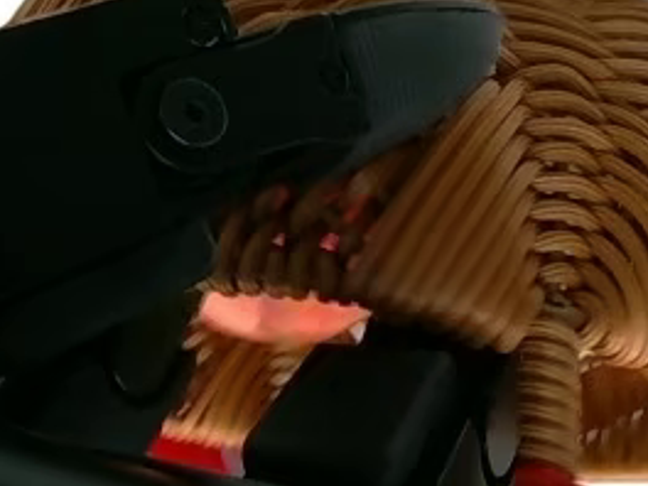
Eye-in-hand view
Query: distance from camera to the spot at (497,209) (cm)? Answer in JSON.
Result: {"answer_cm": 12.7}
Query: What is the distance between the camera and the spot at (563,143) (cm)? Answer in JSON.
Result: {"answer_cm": 13.6}
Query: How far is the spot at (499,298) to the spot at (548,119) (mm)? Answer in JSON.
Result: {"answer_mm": 28}
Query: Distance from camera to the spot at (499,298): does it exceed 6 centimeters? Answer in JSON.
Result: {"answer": true}
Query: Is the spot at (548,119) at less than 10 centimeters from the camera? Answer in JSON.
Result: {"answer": false}
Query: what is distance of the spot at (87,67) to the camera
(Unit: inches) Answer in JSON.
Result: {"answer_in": 3.4}
